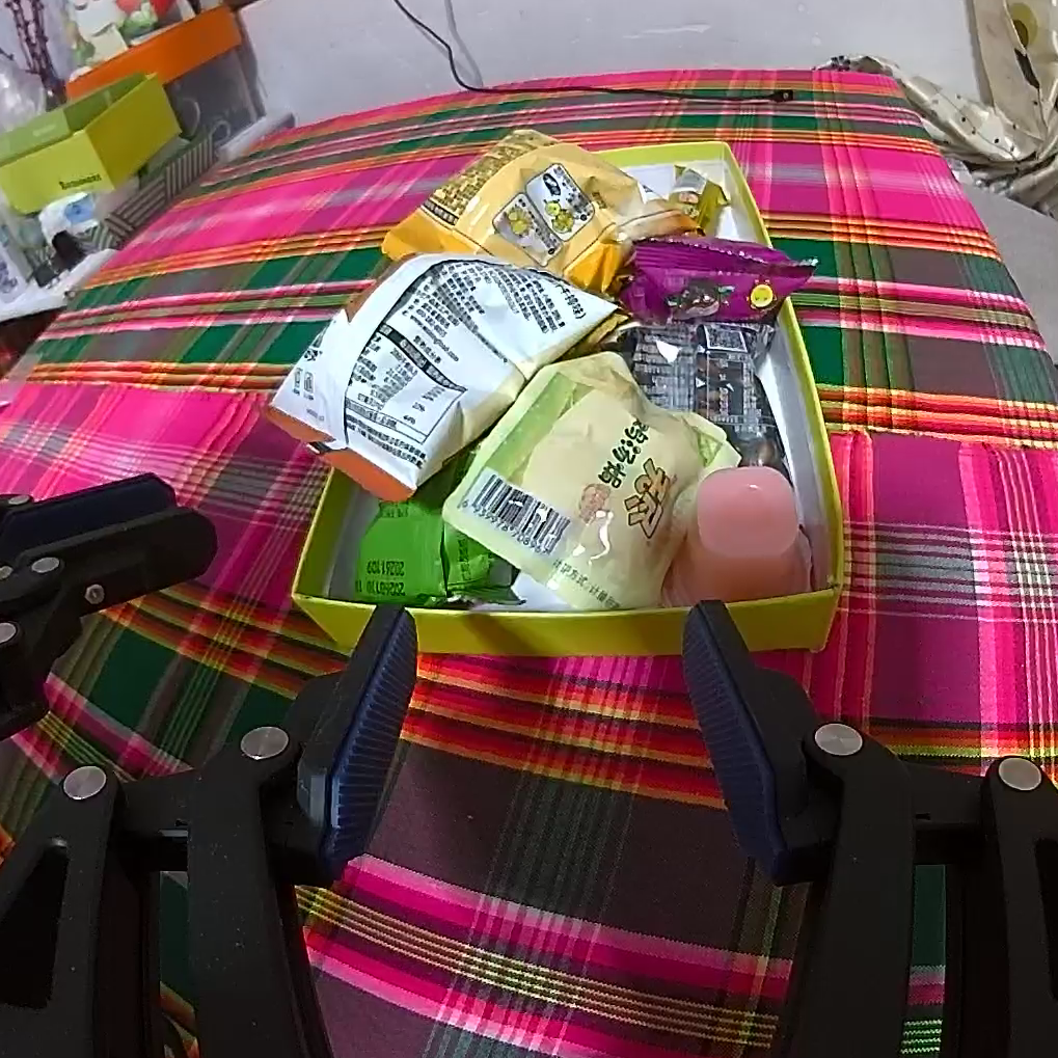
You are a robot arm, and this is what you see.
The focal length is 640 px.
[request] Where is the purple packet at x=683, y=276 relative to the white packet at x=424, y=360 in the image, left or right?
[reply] right
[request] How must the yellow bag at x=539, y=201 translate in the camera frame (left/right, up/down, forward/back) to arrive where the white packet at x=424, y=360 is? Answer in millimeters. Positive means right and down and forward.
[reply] -32, +69, -53
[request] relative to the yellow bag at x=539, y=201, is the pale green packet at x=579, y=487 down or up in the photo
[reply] down
